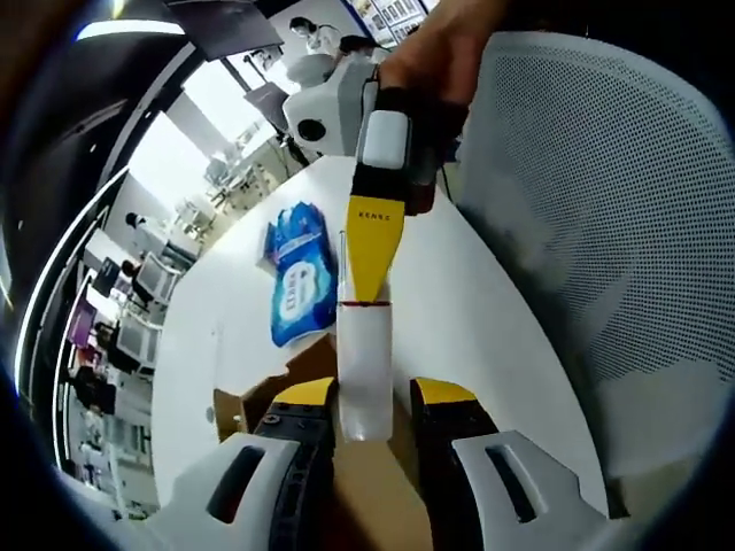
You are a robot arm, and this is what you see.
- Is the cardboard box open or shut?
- Open
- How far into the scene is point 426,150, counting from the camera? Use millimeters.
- approximately 119 mm
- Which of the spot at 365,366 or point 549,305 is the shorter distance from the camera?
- the spot at 365,366
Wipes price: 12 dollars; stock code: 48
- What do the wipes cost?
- The wipes cost 12 dollars.
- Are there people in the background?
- Yes, several people can be seen in the background.
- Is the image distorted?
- Yes, it has a strong fisheye distortion with dark, rounded edges.
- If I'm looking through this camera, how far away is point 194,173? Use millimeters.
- approximately 3597 mm
